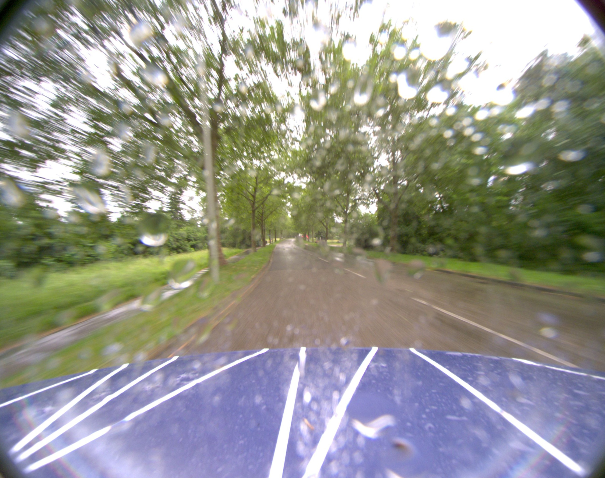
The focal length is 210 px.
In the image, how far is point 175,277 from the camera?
1753 cm

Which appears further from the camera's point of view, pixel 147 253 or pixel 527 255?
pixel 147 253

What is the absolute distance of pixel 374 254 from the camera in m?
16.1

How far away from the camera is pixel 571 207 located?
30.9 feet

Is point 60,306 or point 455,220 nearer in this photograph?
point 60,306

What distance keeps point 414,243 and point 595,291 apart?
2349 centimetres

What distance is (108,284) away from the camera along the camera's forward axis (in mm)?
12884

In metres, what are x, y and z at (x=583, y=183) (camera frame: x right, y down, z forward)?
(13.51, -2.78, 10.26)

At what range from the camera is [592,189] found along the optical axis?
965 cm

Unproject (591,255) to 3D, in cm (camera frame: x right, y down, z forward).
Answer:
(1312, 63, 969)

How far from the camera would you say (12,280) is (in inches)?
584

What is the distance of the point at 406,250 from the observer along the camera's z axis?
26.2m

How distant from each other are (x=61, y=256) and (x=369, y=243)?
4005 centimetres

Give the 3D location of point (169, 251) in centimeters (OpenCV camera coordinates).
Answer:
(-2262, 164, 3573)

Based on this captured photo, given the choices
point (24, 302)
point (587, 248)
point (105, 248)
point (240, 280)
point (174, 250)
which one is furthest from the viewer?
point (174, 250)

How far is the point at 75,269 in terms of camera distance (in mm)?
18544

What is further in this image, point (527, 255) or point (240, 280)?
point (527, 255)

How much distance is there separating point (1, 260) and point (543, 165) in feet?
119

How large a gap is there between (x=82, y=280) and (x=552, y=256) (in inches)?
1194

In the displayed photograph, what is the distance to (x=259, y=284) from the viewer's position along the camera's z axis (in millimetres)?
7857

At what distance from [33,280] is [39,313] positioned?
11221mm

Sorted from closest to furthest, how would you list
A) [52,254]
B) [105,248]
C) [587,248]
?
1. [587,248]
2. [52,254]
3. [105,248]

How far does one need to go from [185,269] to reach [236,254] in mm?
19186
